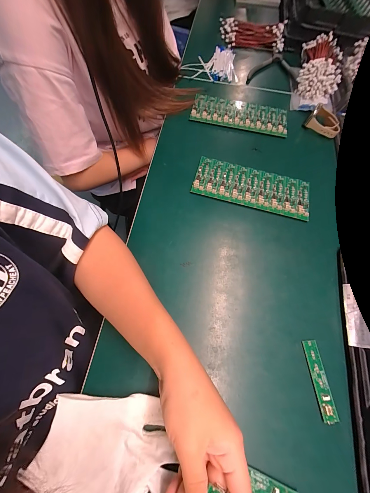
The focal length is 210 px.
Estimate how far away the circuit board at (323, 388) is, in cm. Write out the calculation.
Opposite edges: (309, 340), (332, 425)
True size ~ 10.4 cm
Apparent size = sqrt((332 - 309)**2 + (425 - 340)**2) = 88 px
Distance from the camera = focal length * true size / apparent size = 210 * 10.4 / 88 = 24.8 cm
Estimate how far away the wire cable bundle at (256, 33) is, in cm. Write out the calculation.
Opposite edges: (219, 32), (284, 38)
True size ~ 16.8 cm
Apparent size = sqrt((284 - 219)**2 + (38 - 32)**2) = 65 px
Distance from the camera = focal length * true size / apparent size = 210 * 16.8 / 65 = 54.3 cm
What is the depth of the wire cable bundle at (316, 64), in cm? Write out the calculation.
Opposite edges: (327, 33), (315, 105)
True size ~ 16.3 cm
Apparent size = sqrt((327 - 315)**2 + (105 - 33)**2) = 73 px
Distance from the camera = focal length * true size / apparent size = 210 * 16.3 / 73 = 46.9 cm
